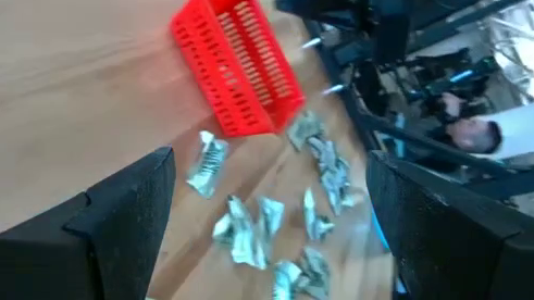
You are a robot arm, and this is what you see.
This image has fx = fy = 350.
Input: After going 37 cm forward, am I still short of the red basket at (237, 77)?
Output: no
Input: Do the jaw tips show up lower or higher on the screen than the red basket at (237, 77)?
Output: lower
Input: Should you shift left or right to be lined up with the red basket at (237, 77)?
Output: left
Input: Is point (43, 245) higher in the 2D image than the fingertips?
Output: no
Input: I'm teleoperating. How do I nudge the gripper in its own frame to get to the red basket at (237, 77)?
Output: 1.7 cm to the left / 2.7 cm down / 21.0 cm forward
